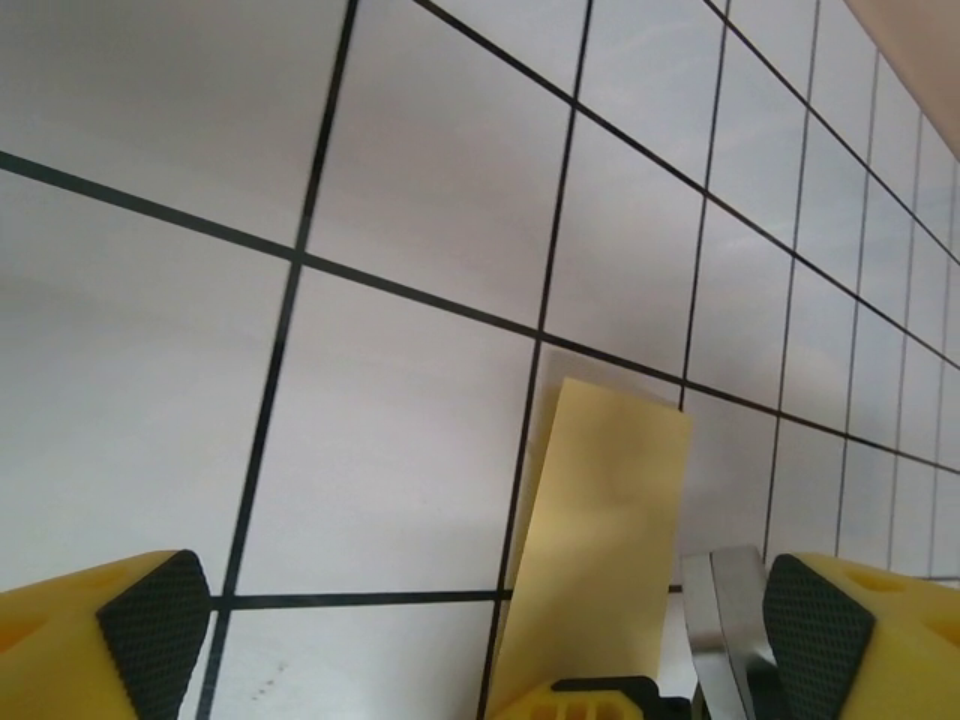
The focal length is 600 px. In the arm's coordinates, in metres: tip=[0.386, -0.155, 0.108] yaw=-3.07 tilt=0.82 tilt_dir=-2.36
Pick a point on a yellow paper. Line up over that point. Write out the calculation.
Yellow paper: pixel (588, 606)
Spot straight below the gripper: (268, 492)
Offset right in the picture ≈ 0.136 m
Offset up in the picture ≈ -0.064 m
Picture right, in the arm's axes = (cos(yaw), sin(yaw)) = (cos(-3.07), sin(-3.07)) = (-0.997, -0.072)
Picture up, in the arm's axes = (-sin(yaw), cos(yaw)) = (0.072, -0.997)
Move = offset right × picture right + offset up × picture up = 0.136 × (-0.997, -0.072) + (-0.064) × (0.072, -0.997) = (-0.140, 0.054) m
Goal = tip + move = (0.386, -0.155) + (-0.140, 0.054) = (0.246, -0.101) m
Length of the move = √((-0.140)² + 0.054²) = 0.150 m
Already lined up (within 0.02 m)? 0.150 ≥ 0.02, so no
